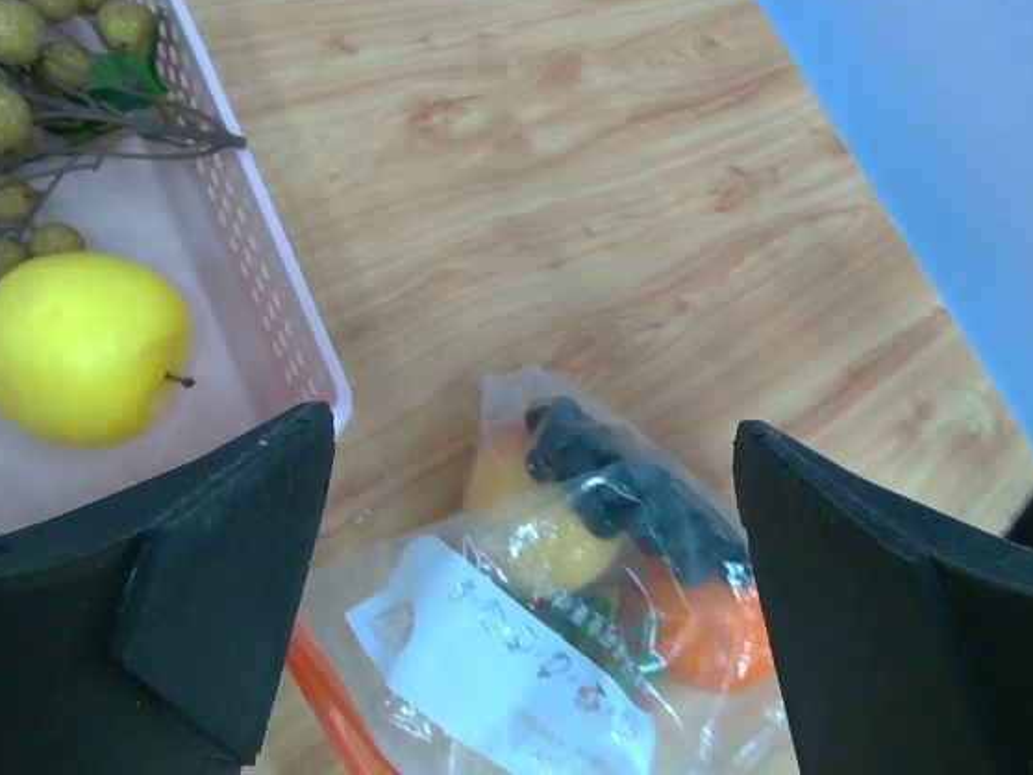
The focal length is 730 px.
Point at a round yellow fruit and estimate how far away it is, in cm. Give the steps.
Position in the image: (84, 332)
Edge pixels: (48, 439), (110, 255)
Span in pixels = √((110 - 48)² + (439 - 255)²) = 194 px
Real span ≈ 7.8 cm
Distance = focal length × real span / span in pixels = 730 × 7.8 / 194 = 29.4 cm
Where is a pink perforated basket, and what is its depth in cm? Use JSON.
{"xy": [199, 221], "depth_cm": 38.1}
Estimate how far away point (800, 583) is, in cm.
11.0
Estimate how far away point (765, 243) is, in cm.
56.1
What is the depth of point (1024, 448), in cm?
60.8
